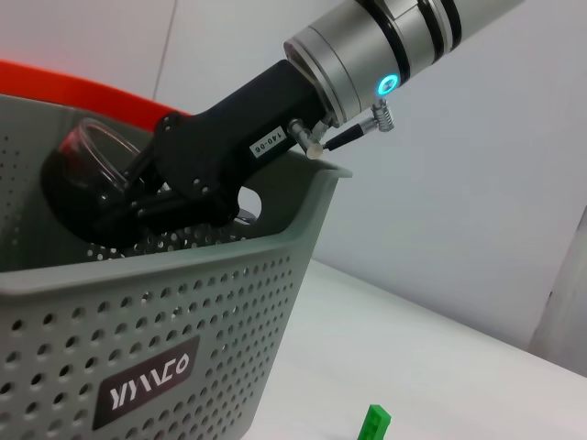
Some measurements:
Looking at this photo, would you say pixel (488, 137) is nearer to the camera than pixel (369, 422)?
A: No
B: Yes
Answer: A
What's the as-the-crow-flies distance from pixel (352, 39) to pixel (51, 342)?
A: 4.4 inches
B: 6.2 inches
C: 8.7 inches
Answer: C
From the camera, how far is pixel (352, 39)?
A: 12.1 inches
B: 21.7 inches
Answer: A
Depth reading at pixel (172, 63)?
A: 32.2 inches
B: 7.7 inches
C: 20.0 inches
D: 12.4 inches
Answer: A
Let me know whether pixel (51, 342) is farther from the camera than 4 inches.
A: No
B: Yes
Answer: B
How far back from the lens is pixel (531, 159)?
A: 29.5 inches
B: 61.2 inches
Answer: A
